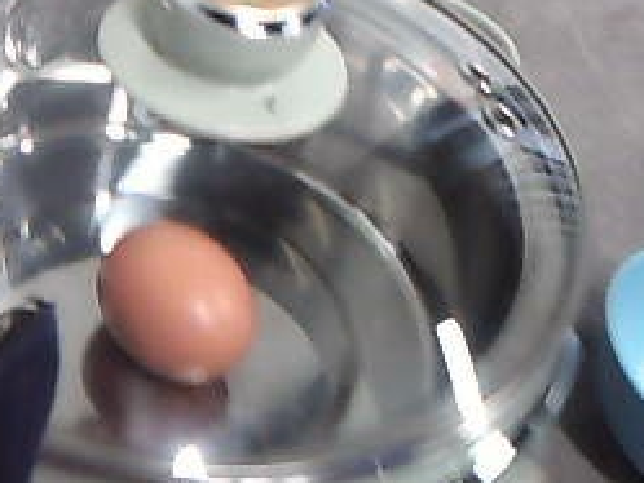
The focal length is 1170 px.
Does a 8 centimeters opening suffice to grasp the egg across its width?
yep
